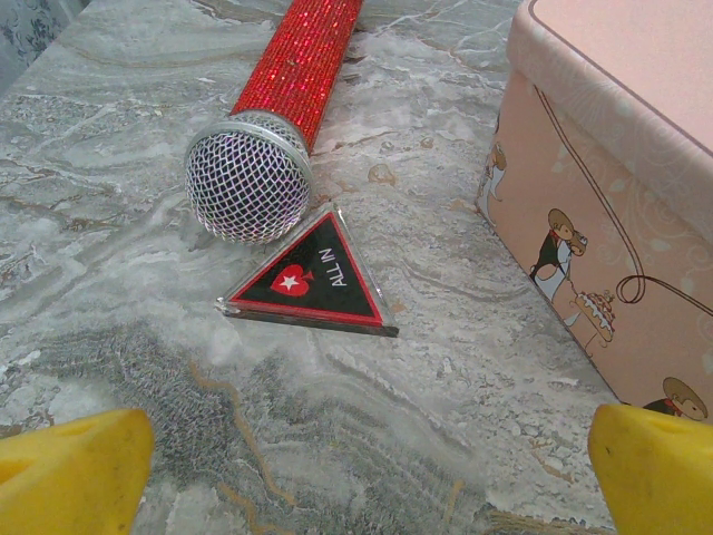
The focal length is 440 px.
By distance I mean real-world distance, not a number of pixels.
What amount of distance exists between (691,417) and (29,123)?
0.32m

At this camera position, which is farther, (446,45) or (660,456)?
(446,45)

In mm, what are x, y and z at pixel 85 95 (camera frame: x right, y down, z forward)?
(-158, -101, 254)

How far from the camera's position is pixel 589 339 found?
15.1cm

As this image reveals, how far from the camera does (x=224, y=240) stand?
0.19 m

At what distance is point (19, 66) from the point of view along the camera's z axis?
288 mm

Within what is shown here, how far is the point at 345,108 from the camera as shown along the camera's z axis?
0.797ft

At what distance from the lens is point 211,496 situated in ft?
0.43

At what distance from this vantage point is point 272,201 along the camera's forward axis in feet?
0.55

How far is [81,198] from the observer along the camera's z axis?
0.674 ft

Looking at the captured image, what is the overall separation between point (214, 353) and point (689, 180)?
0.492ft

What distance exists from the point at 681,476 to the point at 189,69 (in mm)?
296

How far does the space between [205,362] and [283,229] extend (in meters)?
0.06

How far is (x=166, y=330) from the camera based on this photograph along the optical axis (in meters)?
0.17

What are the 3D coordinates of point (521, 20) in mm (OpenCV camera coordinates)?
(52, -77, 135)

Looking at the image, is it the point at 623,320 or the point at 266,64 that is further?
the point at 266,64

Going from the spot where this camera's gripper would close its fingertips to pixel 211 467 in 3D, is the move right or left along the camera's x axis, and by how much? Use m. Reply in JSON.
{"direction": "left", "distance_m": 0.047}

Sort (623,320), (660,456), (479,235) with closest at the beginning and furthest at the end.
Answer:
(660,456) → (623,320) → (479,235)

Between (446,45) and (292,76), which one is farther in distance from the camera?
(446,45)

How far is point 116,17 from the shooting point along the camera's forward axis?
311mm

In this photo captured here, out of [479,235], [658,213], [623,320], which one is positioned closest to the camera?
[658,213]

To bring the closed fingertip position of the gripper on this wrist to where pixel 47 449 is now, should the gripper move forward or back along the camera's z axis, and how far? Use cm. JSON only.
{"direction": "back", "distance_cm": 2.0}

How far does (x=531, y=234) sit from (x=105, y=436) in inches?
5.78

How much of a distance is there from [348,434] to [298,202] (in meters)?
0.09

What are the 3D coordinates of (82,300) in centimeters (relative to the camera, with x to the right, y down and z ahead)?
(-10.8, 1.3, 17.3)

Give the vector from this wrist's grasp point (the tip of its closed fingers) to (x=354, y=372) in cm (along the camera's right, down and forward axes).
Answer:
(-0.2, 0.3, 6.1)

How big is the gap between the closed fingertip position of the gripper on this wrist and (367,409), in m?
0.06
